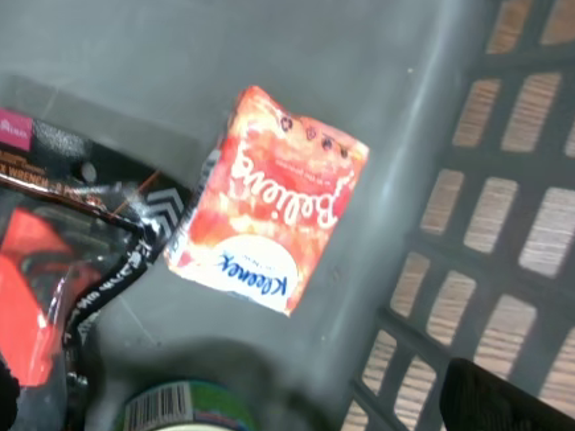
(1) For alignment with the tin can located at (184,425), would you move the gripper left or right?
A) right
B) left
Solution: B
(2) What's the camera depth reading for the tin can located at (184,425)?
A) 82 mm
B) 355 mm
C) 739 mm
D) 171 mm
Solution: D
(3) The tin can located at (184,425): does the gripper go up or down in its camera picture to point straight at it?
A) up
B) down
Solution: B
